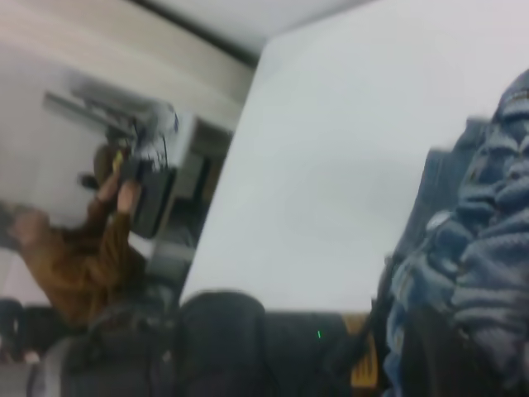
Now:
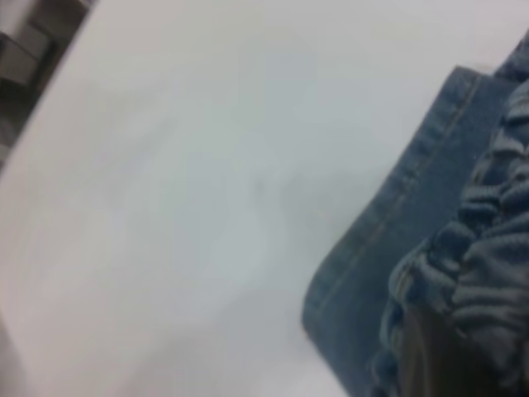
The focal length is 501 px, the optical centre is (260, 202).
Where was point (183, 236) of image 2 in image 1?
[311, 280]
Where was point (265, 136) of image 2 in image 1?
[351, 205]
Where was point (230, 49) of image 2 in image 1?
[323, 152]
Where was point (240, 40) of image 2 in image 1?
[328, 146]
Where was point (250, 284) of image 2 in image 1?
[354, 301]
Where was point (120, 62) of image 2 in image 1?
[257, 173]
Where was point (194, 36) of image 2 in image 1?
[301, 148]
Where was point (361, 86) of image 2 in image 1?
[401, 163]
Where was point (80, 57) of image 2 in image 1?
[232, 175]
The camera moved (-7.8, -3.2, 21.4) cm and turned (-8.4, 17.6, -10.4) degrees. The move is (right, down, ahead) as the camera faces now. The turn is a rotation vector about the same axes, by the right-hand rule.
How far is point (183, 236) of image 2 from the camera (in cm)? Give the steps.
Match in image 1: (311, 280)
Lens distortion: small
Without the rotation = (311, 280) rotated by (8.4, -17.6, 10.4) degrees = (148, 200)
Disparity in y = 200 − 236 = -36 px
Pixels from centre = 200 − 202 = -2 px
Depth = (focal length × move down − pixels from centre × move ahead) / disparity = (501 × (-3.2) − (-2) × 21.4) / (-36) = (-1603.2 − (-42.8)) / (-36) = -1560.4 / (-36) = 43.3 cm
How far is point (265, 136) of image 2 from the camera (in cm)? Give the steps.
Match in image 1: (351, 205)
Lens distortion: small
Without the rotation = (351, 205) rotated by (8.4, -17.6, 10.4) degrees = (201, 134)
Disparity in x = 201 − 265 = -64 px
Pixels from centre = 201 − 260 = -59 px
Depth = (focal length × move right − pixels from centre × move ahead) / disparity = (501 × (-7.8) − (-59) × 21.4) / (-64) = (-3907.8 − (-1262.6)) / (-64) = -2645.2 / (-64) = 41.3 cm
